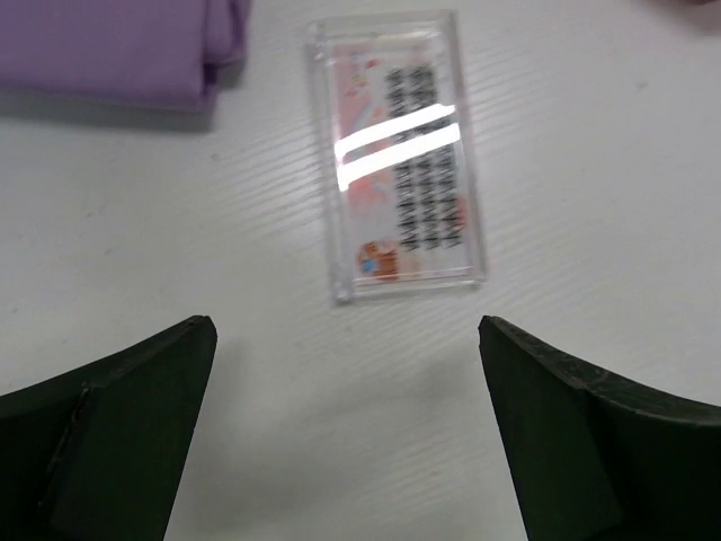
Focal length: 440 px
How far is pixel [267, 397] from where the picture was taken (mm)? About 188 millimeters from the camera.
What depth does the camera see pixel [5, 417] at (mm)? Around 66 millimeters.
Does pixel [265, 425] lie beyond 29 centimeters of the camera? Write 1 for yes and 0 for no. 0
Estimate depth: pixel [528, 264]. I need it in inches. Close to 7.7 inches.
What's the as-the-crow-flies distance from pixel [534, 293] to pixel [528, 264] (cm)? It's about 1.3 centimeters.
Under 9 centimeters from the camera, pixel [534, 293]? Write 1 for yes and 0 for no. 0
